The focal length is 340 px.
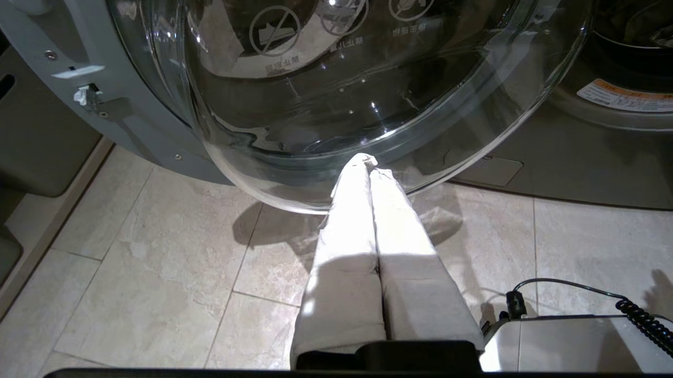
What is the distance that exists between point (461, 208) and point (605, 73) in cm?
39.7

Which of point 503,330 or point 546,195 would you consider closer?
point 503,330

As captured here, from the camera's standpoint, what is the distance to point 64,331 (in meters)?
0.755

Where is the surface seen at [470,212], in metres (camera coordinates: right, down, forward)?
(0.327, 0.043, 0.845)

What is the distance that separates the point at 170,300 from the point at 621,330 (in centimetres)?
83.5

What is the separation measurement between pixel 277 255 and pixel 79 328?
1.510 ft

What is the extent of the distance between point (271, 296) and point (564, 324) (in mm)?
554

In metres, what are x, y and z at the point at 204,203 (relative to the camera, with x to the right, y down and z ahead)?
(-0.342, 0.022, 0.885)

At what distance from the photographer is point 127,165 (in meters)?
0.950

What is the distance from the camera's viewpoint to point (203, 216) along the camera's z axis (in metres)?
0.869

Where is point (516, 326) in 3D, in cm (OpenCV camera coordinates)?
(25.9, 19.1, 49.4)

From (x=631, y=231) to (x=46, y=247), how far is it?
4.641 feet

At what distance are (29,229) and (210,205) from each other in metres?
0.428

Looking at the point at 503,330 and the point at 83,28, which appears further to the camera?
the point at 503,330

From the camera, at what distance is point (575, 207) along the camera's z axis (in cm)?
84.1

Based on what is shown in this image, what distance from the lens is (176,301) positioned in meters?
0.774

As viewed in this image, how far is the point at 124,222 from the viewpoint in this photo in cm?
86.8

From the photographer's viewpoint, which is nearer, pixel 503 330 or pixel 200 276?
pixel 503 330

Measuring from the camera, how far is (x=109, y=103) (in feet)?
0.983

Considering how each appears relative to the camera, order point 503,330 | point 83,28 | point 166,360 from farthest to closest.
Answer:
point 166,360 > point 503,330 > point 83,28

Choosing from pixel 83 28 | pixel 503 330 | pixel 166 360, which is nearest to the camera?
pixel 83 28

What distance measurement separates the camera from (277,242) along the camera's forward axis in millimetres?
828

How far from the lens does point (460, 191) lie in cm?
87.1
